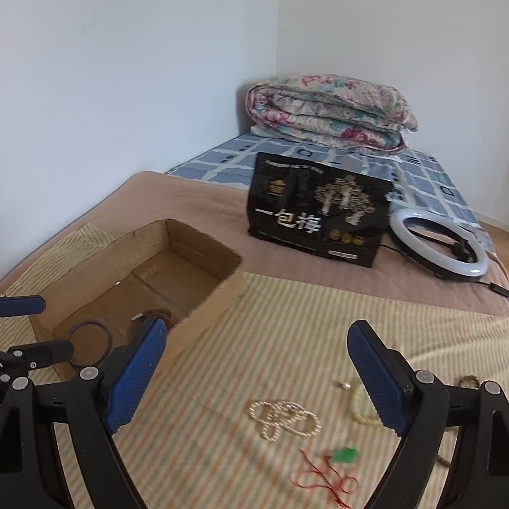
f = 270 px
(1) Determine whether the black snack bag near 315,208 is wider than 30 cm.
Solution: no
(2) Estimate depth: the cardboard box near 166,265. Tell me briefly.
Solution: The cardboard box near 166,265 is at a depth of 40.0 cm.
